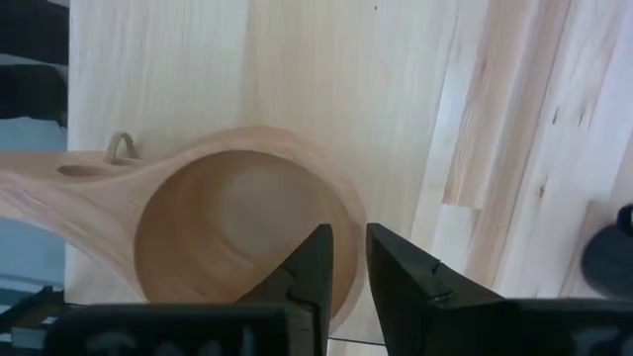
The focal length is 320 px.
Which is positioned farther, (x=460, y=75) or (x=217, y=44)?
(x=460, y=75)

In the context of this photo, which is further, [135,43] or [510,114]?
[510,114]

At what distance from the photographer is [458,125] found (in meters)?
0.320

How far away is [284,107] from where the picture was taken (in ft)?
0.558

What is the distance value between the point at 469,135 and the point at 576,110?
0.361 feet

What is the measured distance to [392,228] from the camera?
0.605 ft

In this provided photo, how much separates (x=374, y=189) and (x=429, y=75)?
0.222ft

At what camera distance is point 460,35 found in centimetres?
30.5

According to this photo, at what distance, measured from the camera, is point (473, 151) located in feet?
1.067

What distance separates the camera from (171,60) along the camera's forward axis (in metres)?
0.164

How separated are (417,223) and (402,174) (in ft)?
0.578

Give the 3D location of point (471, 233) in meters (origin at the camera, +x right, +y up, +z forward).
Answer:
(0.164, -0.058, 0.340)

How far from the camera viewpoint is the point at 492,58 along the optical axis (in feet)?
1.015

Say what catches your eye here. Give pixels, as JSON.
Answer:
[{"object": "small wooden cup", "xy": [232, 232]}]

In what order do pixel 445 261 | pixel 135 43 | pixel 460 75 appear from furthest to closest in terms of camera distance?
pixel 445 261 → pixel 460 75 → pixel 135 43

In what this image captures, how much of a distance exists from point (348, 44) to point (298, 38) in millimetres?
26

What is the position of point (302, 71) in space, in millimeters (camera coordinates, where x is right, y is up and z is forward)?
(-8, 57, 167)

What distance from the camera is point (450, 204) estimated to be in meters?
0.335
